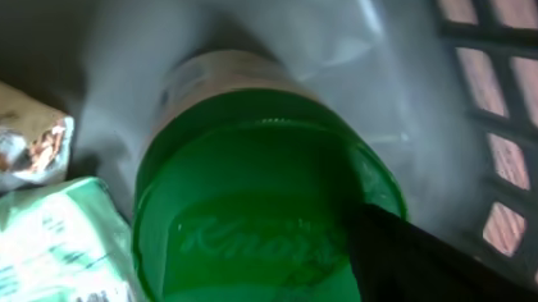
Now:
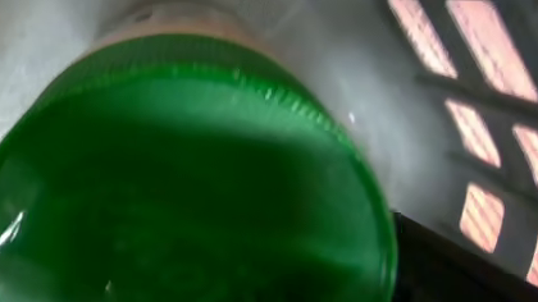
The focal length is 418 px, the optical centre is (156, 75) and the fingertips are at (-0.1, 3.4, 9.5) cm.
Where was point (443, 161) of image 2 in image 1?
[476, 183]
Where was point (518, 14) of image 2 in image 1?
out of view
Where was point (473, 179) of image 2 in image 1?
[500, 199]
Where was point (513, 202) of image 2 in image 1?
[533, 219]
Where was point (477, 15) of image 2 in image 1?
[537, 74]
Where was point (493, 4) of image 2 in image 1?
out of view
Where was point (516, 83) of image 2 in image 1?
out of view
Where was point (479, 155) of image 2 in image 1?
[510, 179]
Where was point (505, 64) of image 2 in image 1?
out of view
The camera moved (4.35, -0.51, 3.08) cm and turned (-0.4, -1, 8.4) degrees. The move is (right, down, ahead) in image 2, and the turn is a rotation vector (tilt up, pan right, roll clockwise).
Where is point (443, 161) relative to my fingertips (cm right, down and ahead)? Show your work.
Same point in image 1: (476, 183)
Lens distortion: small
With the camera's turn undone = (476, 183) rotated by (0.4, 1, -8.4) degrees = (500, 132)
Disparity in x = 500 - 443 = 57 px
Pixels from centre = 500 - 156 = 344 px
Depth = (focal length · move right - pixels from centre · move ahead) / disparity = (418 · 4.35 - 344 · 3.08) / 57 = (1818.3 - 1059.52) / 57 = 758.78 / 57 = 13.3 cm
Right of the camera ≈ 9.3 cm
Down from the camera ≈ 2.8 cm
From the fingertips = (right, down, depth) - fingertips = (9.3, 2.8, 13.3) - (-0.1, 3.4, 9.5) = (9.4, -0.6, 3.8) cm
Between the fingers? no
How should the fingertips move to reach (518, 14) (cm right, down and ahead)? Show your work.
Same point in image 1: out of view, so can't triangulate
Depth ≈ 7.6 cm
Right of the camera = (x - centre x) · depth / focal length = (518 - 156) · 7.6 / 418 = 6.6 cm
Down from the camera = (y - centre y) · depth / focal length = (14 - 75) · 7.6 / 418 = -1.1 cm
From the fingertips = (right, down, depth) - fingertips = (6.6, -1.1, 7.6) - (-0.1, 3.4, 9.5) = (6.7, -4.5, -1.9) cm
Between the fingers? no
